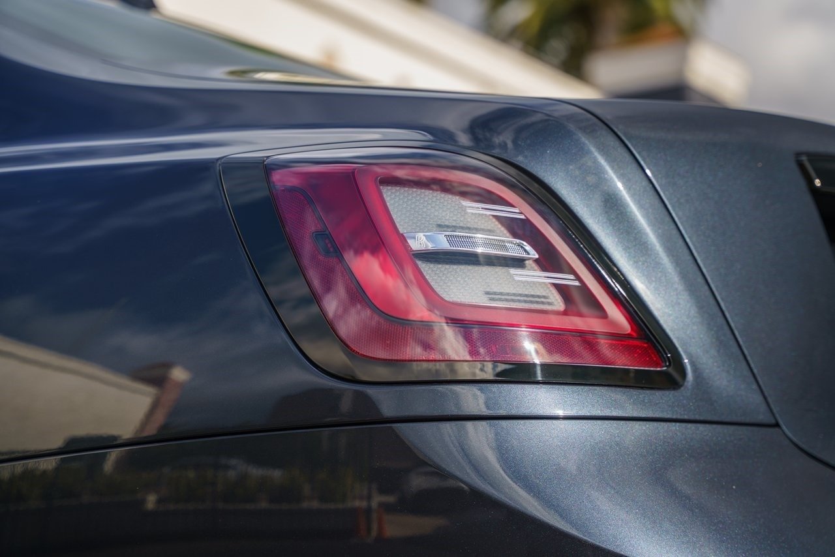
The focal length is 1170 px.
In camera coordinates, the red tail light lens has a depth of 85.9 centimetres.
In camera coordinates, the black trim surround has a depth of 82.8 centimetres.
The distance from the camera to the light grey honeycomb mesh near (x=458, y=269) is 86.0 centimetres.
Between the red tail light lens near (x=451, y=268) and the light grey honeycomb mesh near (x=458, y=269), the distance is 0.5 centimetres.
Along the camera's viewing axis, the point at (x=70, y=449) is 82.9 centimetres out.
